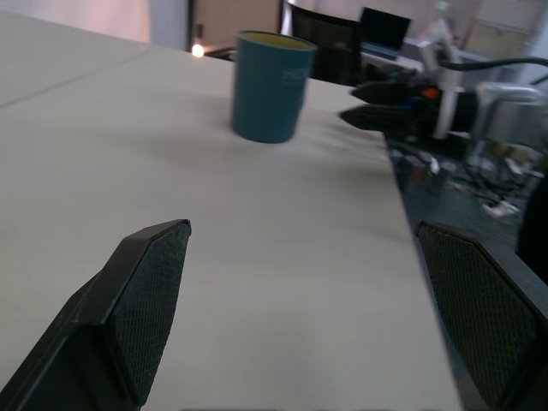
How much more remote from the camera is pixel [380, 212] than pixel [161, 342]?
=> 19.9 cm
How far would I have to move to get from pixel [124, 382] to pixel [382, 191] in a straight line?
=> 27.6 cm
Work out how far pixel [124, 382] is from the camera's viewpoint.
=> 6.4 cm
i need the depth for pixel [524, 147]
=> 35.4 cm
How far is pixel [513, 268] from where the picture was taken?
=> 6.8 cm
Distance from camera to pixel [382, 191]: does it exceed 60 cm? Write 1 for yes and 0 for no.
=> 0
If I'm looking through this camera, how far away is pixel [500, 123]?
=> 33.6 cm
